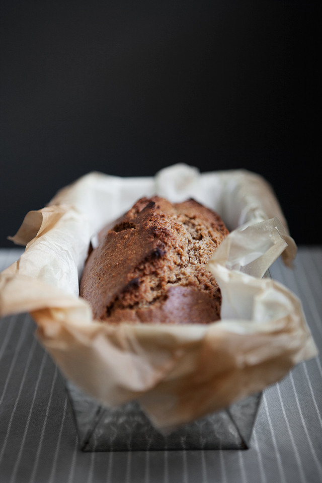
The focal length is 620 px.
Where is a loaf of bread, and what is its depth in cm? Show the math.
Position in the image: (155, 265)
Edge pixels: (90, 304), (224, 225)
Span in the image = √((224 - 90)² + (304 - 225)²) = 156 px
Physical span ≈ 11.0 cm
Distance = focal length × physical span / span in the image = 620 × 11.0 / 156 = 43.7 cm
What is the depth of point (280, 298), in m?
0.379
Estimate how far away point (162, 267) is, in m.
0.428
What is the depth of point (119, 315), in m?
0.403
